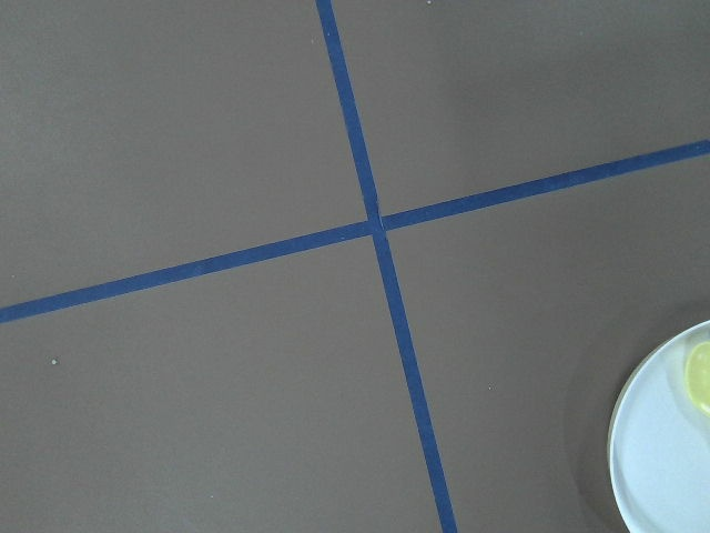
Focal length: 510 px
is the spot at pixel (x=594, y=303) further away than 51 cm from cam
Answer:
no
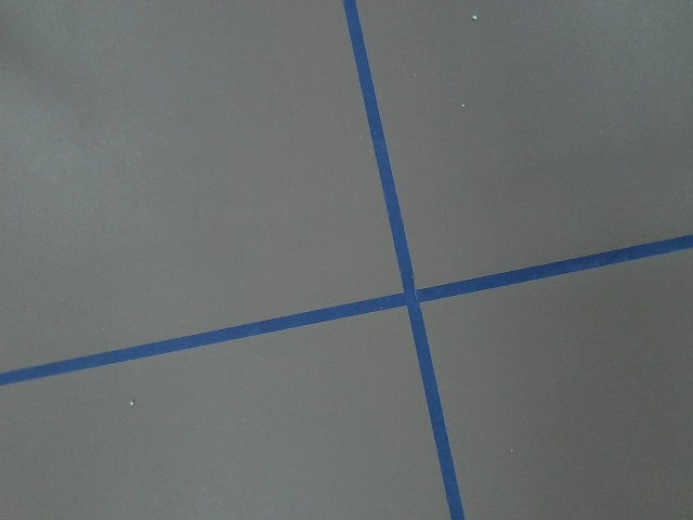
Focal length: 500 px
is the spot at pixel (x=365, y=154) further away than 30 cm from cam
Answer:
yes
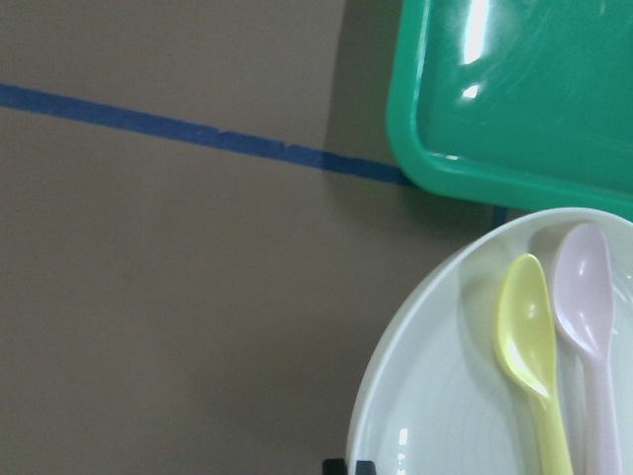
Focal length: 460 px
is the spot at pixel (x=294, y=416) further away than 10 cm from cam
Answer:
yes
